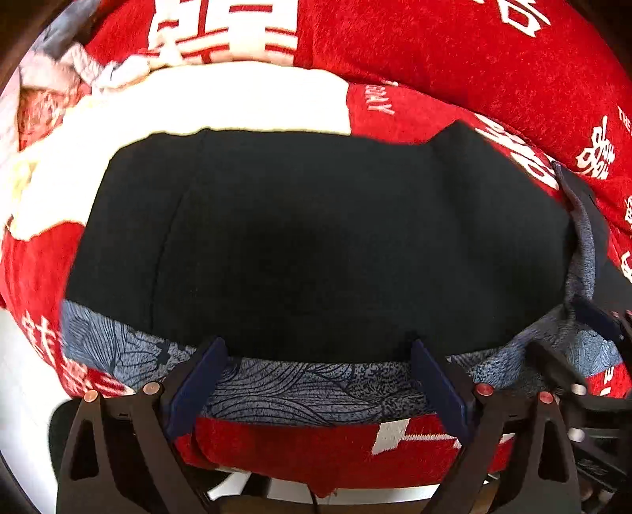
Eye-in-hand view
Query: Are the camera and the spot seen at (308, 237) less than 0.06 m apart?
Result: no
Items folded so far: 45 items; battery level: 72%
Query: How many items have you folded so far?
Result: You have folded 45 items so far.
Query: Give the 3D distance separating the surface at (299, 268) and the spot seen at (308, 237). Tell me briefly.
Result: ~0.018 m
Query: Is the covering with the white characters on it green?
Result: No, it is red.
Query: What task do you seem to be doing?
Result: You seem to be handling or folding a piece of cloth.
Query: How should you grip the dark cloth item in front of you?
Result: Gently, by its edge
Query: When you look at this picture and think about how far things are from the camera, which would you say is nearer, the surface at (448, 174) or the surface at (299, 268)? Tell me briefly.
Result: The surface at (299, 268), I think.
